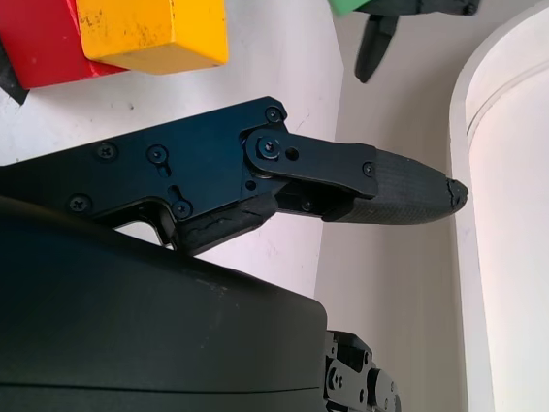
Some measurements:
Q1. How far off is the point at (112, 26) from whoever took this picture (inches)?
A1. 6.7 in

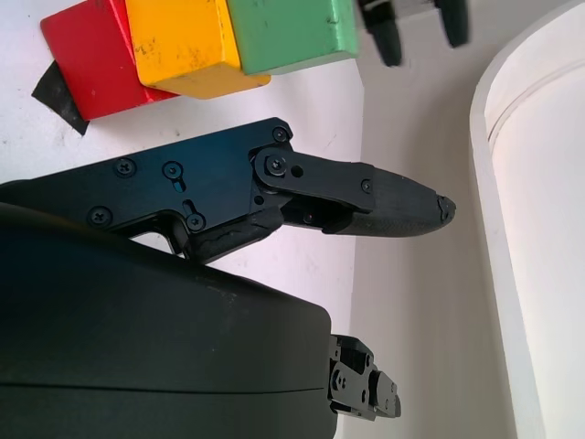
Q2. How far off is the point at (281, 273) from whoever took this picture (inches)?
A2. 17.5 in

